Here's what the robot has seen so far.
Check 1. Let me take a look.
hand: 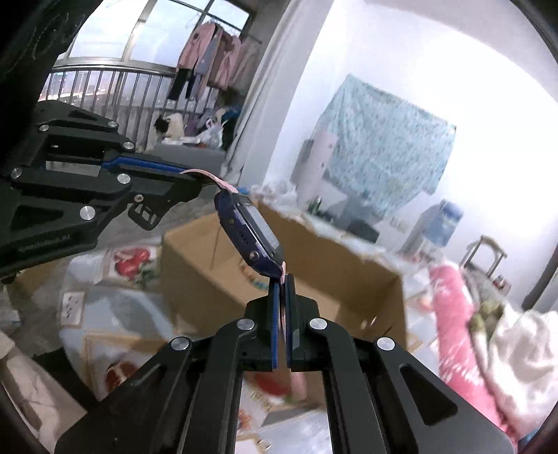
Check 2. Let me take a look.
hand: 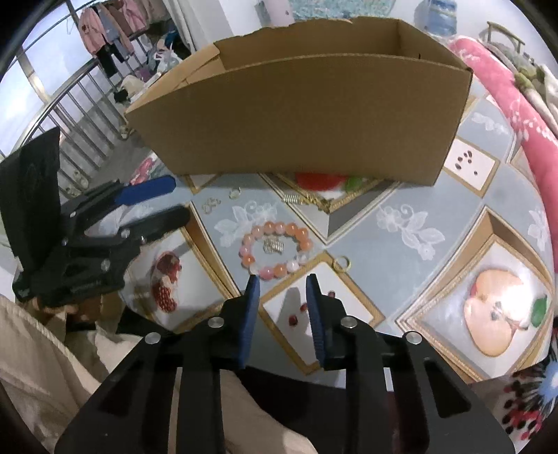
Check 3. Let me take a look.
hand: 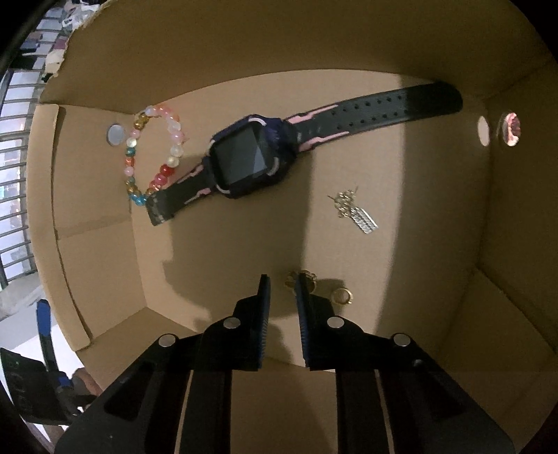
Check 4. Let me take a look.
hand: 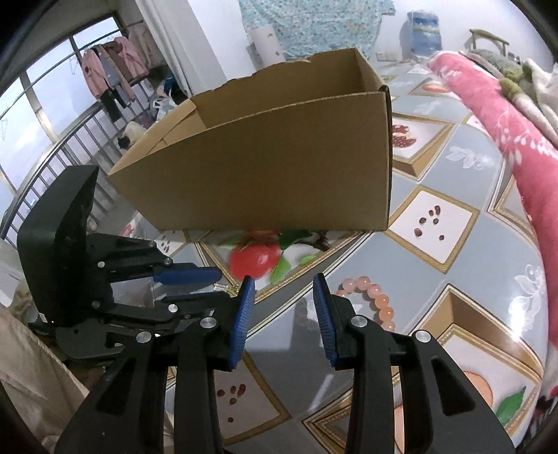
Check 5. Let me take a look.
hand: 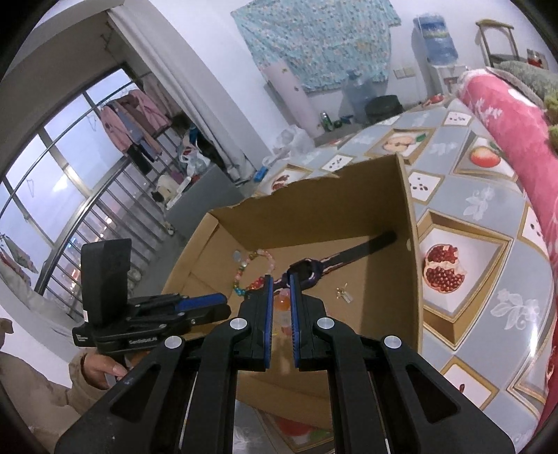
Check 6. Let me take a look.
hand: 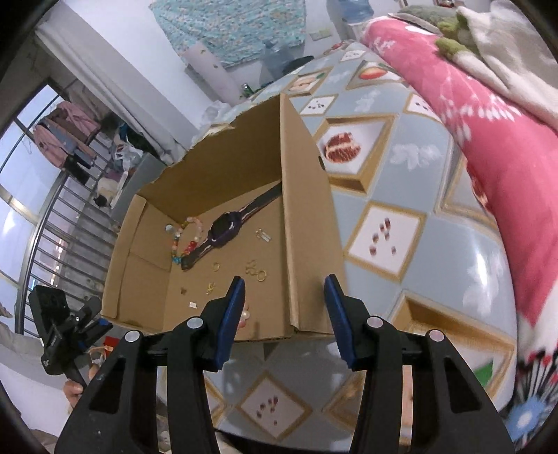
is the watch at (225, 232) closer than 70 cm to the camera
yes
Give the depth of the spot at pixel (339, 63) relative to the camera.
From where the picture was taken, the spot at pixel (339, 63) is about 38.0 cm away.
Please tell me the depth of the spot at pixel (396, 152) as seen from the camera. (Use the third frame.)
From the lens, the spot at pixel (396, 152) is about 8.2 cm away.
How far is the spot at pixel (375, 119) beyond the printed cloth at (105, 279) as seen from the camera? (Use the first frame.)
Along the optical axis, the spot at pixel (375, 119) is offset behind the printed cloth at (105, 279) by 146.0 cm.
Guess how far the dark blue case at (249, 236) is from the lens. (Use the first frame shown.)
The range from the camera to the dark blue case at (249, 236) is 10.3 cm.
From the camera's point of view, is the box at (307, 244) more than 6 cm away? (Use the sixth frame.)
yes
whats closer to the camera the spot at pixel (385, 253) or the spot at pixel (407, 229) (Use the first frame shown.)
Of the two, the spot at pixel (385, 253) and the spot at pixel (407, 229), the one nearest the camera is the spot at pixel (385, 253).
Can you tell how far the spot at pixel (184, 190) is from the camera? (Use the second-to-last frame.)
Looking through the camera, the spot at pixel (184, 190) is about 145.1 cm away.
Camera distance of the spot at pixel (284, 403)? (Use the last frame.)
Along the camera's viewing axis, the spot at pixel (284, 403) is 15.9 cm out.
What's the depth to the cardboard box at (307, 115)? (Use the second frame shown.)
The range from the camera to the cardboard box at (307, 115) is 13.0 cm.
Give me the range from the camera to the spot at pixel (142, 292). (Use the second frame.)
The distance from the camera to the spot at pixel (142, 292) is 19.0 cm.
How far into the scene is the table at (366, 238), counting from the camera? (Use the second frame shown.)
The table at (366, 238) lies at roughly 15.2 cm from the camera.
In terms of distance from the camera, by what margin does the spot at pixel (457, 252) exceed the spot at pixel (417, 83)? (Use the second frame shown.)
The depth of the spot at pixel (457, 252) exceeds that of the spot at pixel (417, 83) by 4.2 cm.
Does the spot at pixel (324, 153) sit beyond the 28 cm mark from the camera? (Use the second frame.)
no
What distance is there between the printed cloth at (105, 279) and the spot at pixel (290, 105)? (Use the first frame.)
The real-world distance between the printed cloth at (105, 279) and the spot at pixel (290, 105) is approximately 176.1 cm.
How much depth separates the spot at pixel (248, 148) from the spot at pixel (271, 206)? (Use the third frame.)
Along the optical axis, the spot at pixel (271, 206) is offset behind the spot at pixel (248, 148) by 2.2 cm.
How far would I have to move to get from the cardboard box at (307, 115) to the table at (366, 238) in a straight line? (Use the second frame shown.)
The table at (366, 238) lies at a distance from the cardboard box at (307, 115) of about 9.7 cm.
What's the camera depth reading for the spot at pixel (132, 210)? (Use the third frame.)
In camera coordinates, the spot at pixel (132, 210) has a depth of 15.8 cm.
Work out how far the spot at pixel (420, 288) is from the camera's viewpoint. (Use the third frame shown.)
The distance between the lens and the spot at pixel (420, 288) is 9.2 cm.
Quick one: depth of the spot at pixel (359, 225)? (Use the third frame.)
From where the picture was taken, the spot at pixel (359, 225) is about 9.6 cm away.
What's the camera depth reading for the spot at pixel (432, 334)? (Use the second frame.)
The distance between the camera and the spot at pixel (432, 334) comes out to 10.6 cm.
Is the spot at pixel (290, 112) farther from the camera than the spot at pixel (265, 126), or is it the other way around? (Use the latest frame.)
As for the spot at pixel (290, 112) and the spot at pixel (265, 126), the farther away is the spot at pixel (265, 126).
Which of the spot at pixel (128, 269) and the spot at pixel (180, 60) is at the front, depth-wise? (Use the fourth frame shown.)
Out of the spot at pixel (128, 269) and the spot at pixel (180, 60), closest to the camera is the spot at pixel (128, 269).
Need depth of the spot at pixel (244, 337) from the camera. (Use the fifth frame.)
The range from the camera to the spot at pixel (244, 337) is 7.6 cm.
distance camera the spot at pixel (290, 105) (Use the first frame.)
Looking through the camera, the spot at pixel (290, 105) is about 156.0 cm away.
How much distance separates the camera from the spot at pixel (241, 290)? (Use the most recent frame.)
The photo places the spot at pixel (241, 290) at a depth of 10.7 cm.
